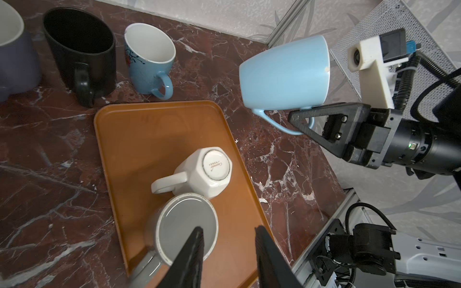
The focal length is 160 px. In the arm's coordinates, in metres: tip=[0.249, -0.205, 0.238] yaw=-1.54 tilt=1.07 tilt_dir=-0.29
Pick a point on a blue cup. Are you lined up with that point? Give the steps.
Blue cup: pixel (285, 75)
Where the gripper would land, going straight down: (176, 240)
Error right in the image ≈ 0.072 m
Error up in the image ≈ 0.161 m
Image right, in the arm's axes = (cos(yaw), sin(yaw)) = (cos(-1.54), sin(-1.54)) = (0.031, -1.000)
Image up, in the arm's axes = (-sin(yaw), cos(yaw)) = (1.000, 0.031)
Move = error right × image right + error up × image up = 0.072 × (0.031, -1.000) + 0.161 × (1.000, 0.031) = (0.163, -0.067) m
Target = tip + move = (0.249, -0.205) + (0.163, -0.067) = (0.412, -0.272) m
Distance to move = √(0.163² + (-0.067)²) = 0.176 m
Lined up (within 0.02 m)? 0.176 ≥ 0.02, so no
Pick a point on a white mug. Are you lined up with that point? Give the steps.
White mug: pixel (200, 176)
Where the gripper would land, going straight down: (176, 240)
Error right in the image ≈ 0.024 m
Error up in the image ≈ 0.073 m
Image right, in the arm's axes = (cos(yaw), sin(yaw)) = (cos(-1.54), sin(-1.54)) = (0.031, -1.000)
Image up, in the arm's axes = (-sin(yaw), cos(yaw)) = (1.000, 0.031)
Move = error right × image right + error up × image up = 0.024 × (0.031, -1.000) + 0.073 × (1.000, 0.031) = (0.074, -0.022) m
Target = tip + move = (0.249, -0.205) + (0.074, -0.022) = (0.323, -0.227) m
Distance to move = √(0.074² + (-0.022)²) = 0.077 m
Lined up (within 0.02 m)? 0.077 ≥ 0.02, so no
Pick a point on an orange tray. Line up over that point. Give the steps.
Orange tray: pixel (149, 135)
Where the gripper would land, going straight down: (176, 240)
Error right in the image ≈ -0.051 m
Error up in the image ≈ 0.171 m
Image right, in the arm's axes = (cos(yaw), sin(yaw)) = (cos(-1.54), sin(-1.54)) = (0.031, -1.000)
Image up, in the arm's axes = (-sin(yaw), cos(yaw)) = (1.000, 0.031)
Move = error right × image right + error up × image up = -0.051 × (0.031, -1.000) + 0.171 × (1.000, 0.031) = (0.169, 0.056) m
Target = tip + move = (0.249, -0.205) + (0.169, 0.056) = (0.418, -0.149) m
Distance to move = √(0.169² + 0.056²) = 0.178 m
Lined up before the move (within 0.02 m)? 0.178 ≥ 0.02, so no
